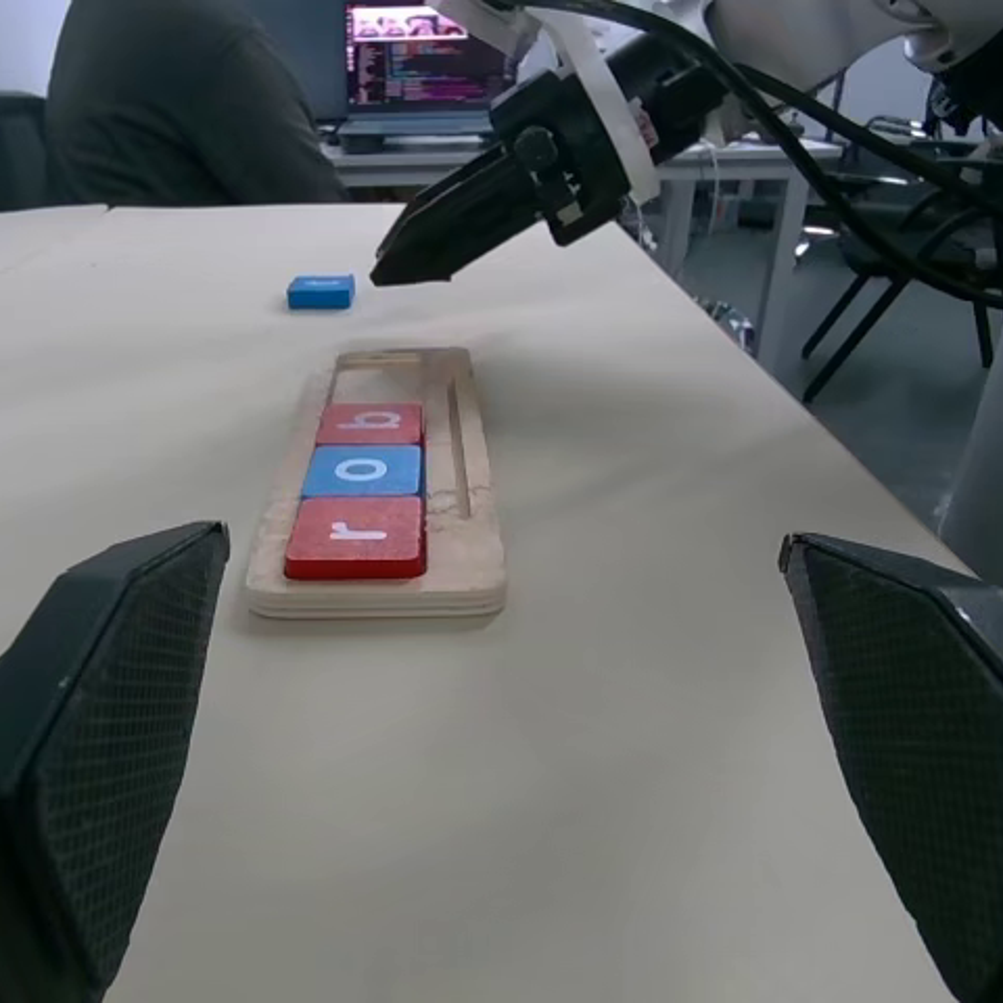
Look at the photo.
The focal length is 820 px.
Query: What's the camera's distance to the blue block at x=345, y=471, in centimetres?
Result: 22.8cm
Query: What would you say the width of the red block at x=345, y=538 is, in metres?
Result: 0.032m
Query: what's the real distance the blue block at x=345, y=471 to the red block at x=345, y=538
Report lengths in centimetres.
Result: 3.5cm
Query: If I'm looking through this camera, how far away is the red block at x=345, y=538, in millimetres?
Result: 197mm
